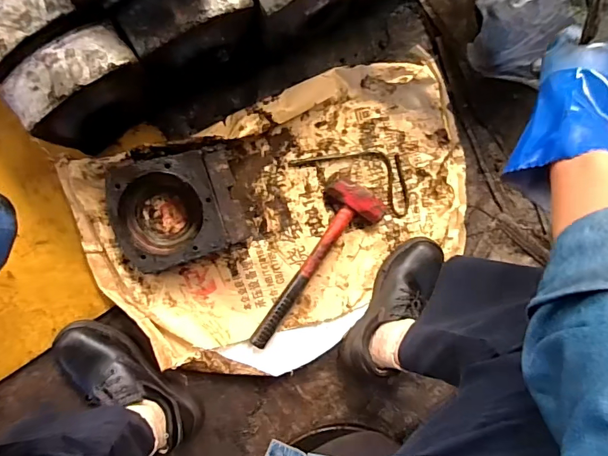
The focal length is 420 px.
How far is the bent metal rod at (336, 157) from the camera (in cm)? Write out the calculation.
Opposite edges: (288, 161), (404, 215)
Real size ≈ 23.1 cm
Size in pixels = √((404 − 288)² + (215 − 161)²) = 128 px
Distance from the camera = focal length × real size ÷ size in pixels = 420 × 23.1 ÷ 128 = 75.8 cm
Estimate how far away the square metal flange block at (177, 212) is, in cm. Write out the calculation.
Opposite edges: (109, 221), (233, 183)
Real size ≈ 21.0 cm
Size in pixels = √((233 − 109)² + (221 − 183)²) = 130 px
Distance from the camera = focal length × real size ÷ size in pixels = 420 × 21.0 ÷ 130 = 67.8 cm
